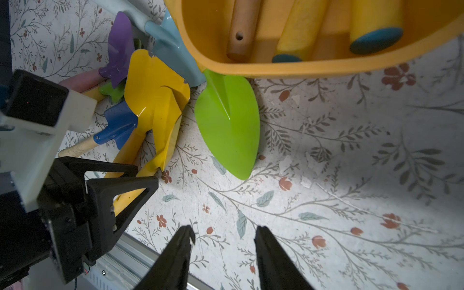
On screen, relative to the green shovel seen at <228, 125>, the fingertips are lower.
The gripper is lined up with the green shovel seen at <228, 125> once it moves 3 millimetres right and 23 millimetres up.
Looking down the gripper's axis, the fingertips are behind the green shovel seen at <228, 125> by 106 millimetres.
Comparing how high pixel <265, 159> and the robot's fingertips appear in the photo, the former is higher.
